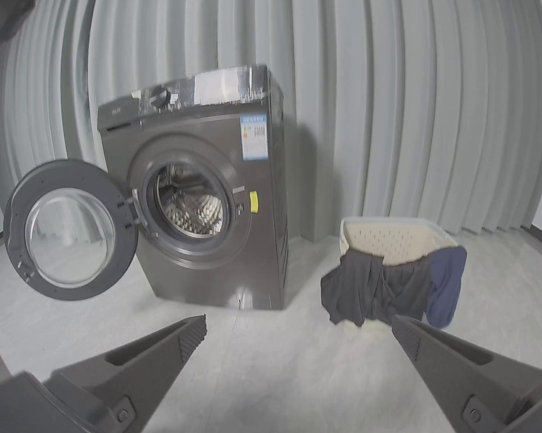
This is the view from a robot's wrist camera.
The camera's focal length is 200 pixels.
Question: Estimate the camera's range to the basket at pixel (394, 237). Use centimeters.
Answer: 69.8 cm

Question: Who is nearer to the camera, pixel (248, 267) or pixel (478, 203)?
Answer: pixel (248, 267)

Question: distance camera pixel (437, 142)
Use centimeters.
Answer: 89.6 cm

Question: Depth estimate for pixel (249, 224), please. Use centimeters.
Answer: 59.6 cm

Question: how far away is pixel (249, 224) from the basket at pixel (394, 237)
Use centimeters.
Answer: 56.0 cm

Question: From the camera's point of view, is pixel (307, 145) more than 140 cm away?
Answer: no

